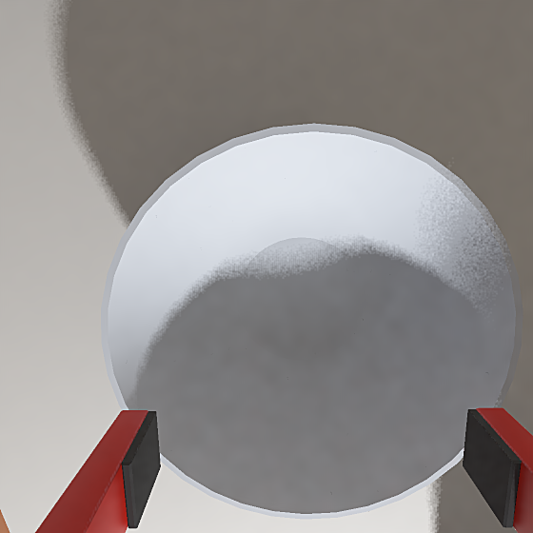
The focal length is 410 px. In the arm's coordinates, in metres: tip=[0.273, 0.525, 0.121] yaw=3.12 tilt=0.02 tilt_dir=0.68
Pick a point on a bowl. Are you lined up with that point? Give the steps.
Bowl: pixel (311, 320)
Spot straight below the gripper: (293, 299)
Error right in the picture ≈ 0.010 m
Error up in the picture ≈ -0.013 m
Picture right, in the arm's axes = (cos(yaw), sin(yaw)) = (cos(3.12), sin(3.12)) = (-1.000, 0.022)
Picture up, in the arm's axes = (-sin(yaw), cos(yaw)) = (-0.022, -1.000)
Move = error right * picture right + error up * picture up = 0.010 * (-1.000, 0.022) + (-0.013) * (-0.022, -1.000) = (-0.010, 0.013) m
Goal = tip + move = (0.273, 0.525) + (-0.010, 0.013) = (0.263, 0.538) m
Distance to move = sqrt((-0.010)^2 + 0.013^2) = 0.016 m
Lined up (within 0.02 m)? 0.016 < 0.02, so yes
